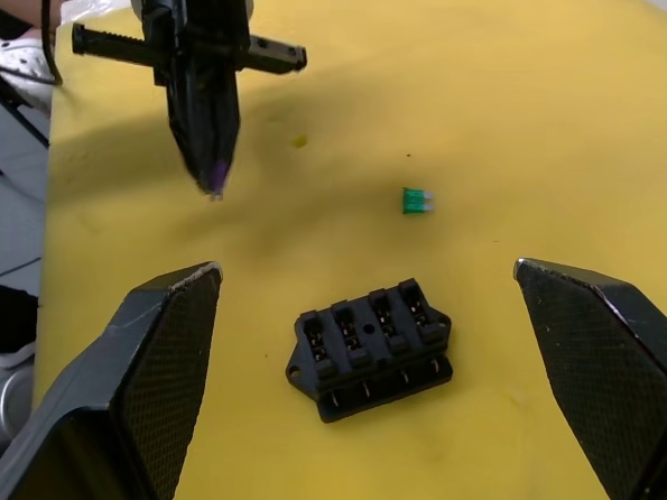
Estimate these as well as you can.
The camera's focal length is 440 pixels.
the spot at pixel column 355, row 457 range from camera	187 millimetres
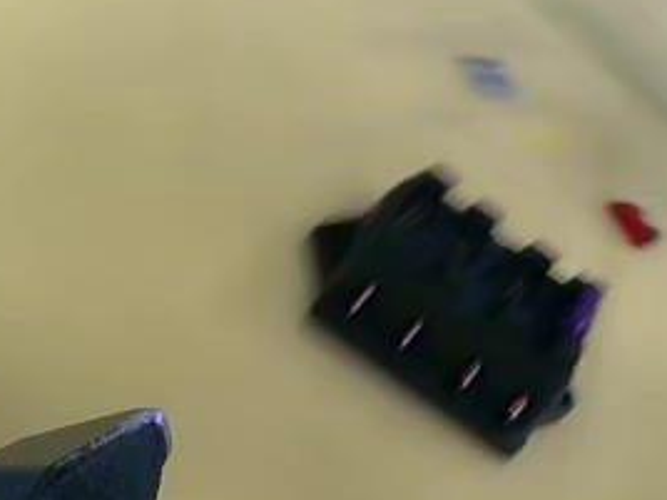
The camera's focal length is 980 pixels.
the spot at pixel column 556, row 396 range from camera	233 millimetres
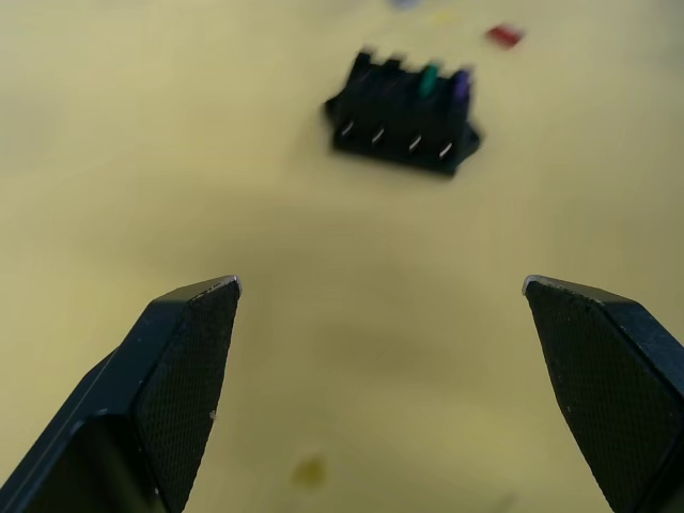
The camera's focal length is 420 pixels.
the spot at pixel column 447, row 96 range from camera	192 millimetres
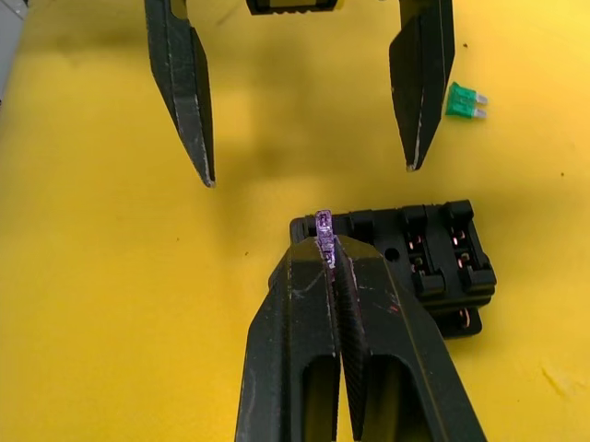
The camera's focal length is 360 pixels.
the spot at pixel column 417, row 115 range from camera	124 millimetres
